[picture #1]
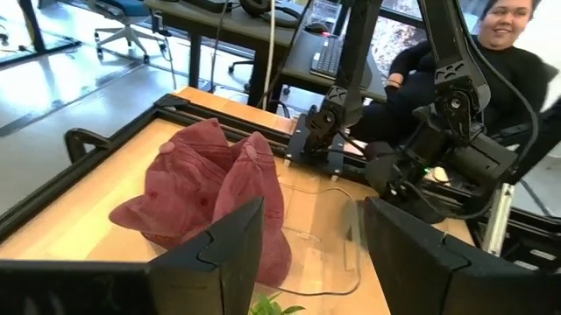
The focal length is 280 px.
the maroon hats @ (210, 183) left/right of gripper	left
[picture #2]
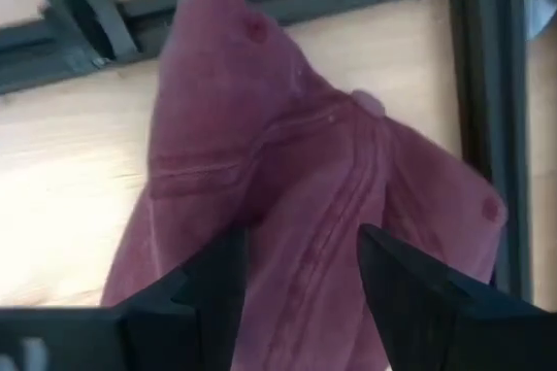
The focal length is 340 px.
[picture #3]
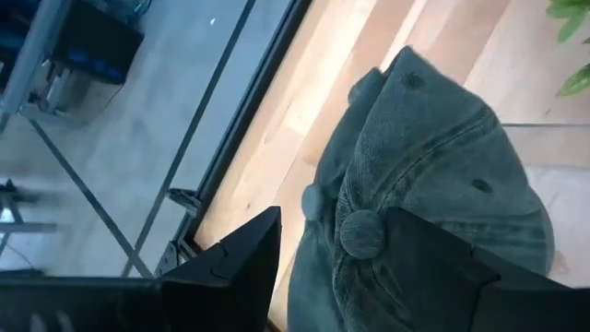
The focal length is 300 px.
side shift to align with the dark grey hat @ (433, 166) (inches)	right: 1.7
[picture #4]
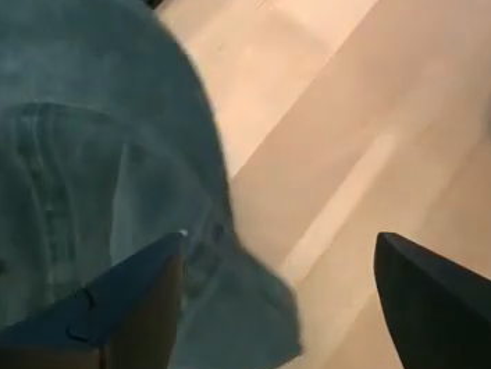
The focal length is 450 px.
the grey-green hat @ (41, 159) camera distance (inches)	7.4
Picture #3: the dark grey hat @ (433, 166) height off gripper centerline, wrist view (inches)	up: 0.7
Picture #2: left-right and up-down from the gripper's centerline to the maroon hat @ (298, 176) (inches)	left: 0.1, up: 0.4
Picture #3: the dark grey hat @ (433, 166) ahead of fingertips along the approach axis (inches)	0.6
